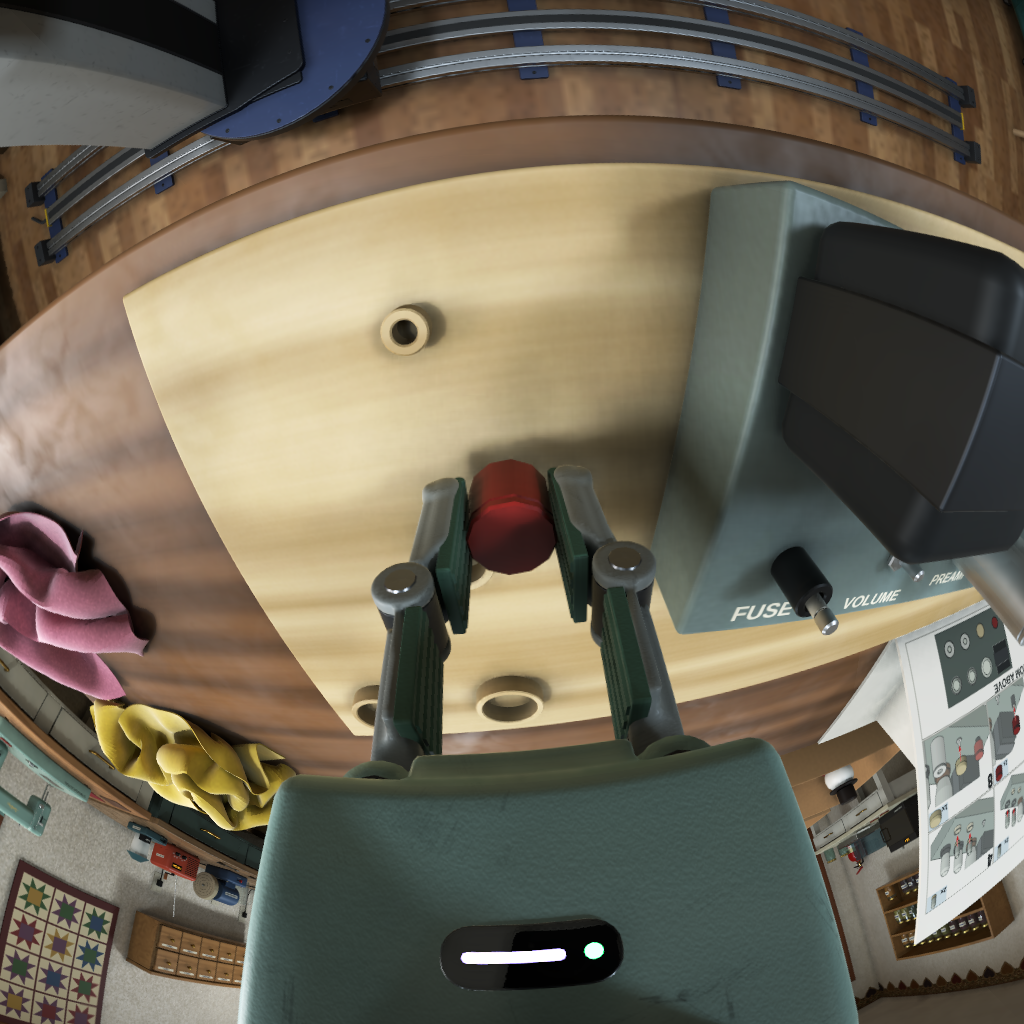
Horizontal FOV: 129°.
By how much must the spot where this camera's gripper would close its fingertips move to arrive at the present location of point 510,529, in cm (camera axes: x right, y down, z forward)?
(0.0, -0.1, -0.8)

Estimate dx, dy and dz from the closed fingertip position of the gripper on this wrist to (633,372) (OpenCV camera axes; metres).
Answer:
(0.041, -0.053, 0.009)

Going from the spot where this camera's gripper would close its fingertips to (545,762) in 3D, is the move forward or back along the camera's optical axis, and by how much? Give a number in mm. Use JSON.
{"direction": "back", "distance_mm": 80}

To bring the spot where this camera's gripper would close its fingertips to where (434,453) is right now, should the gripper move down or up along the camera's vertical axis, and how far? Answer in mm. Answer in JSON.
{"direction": "up", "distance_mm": 26}

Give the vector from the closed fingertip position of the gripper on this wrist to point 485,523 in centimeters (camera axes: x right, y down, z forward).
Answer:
(-0.7, -0.2, -1.0)

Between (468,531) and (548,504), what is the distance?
25 millimetres

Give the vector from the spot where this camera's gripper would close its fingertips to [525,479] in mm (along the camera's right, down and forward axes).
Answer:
(4, -15, 0)

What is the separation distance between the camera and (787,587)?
0.418 ft

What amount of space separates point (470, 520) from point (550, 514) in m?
0.02

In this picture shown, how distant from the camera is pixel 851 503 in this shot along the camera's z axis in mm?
79

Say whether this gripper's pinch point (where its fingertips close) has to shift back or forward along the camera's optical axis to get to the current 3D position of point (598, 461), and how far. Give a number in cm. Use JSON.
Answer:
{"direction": "forward", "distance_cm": 2.8}

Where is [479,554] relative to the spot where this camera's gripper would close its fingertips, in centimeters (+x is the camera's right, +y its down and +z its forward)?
(-0.9, 0.7, -0.3)

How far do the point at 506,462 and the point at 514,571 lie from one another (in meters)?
0.03

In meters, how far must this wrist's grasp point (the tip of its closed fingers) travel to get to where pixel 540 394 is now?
0.05

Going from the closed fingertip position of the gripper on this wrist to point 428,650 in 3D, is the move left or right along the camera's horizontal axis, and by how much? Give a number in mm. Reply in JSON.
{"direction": "left", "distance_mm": 18}

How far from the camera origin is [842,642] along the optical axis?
25.0 centimetres

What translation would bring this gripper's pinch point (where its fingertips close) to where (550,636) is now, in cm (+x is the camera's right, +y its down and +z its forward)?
(1.9, 5.6, 8.2)

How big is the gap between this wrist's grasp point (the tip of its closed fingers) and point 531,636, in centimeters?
9.9

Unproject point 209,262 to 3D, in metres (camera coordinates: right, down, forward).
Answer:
(-0.101, -0.083, 0.113)

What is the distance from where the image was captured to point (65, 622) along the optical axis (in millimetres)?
185
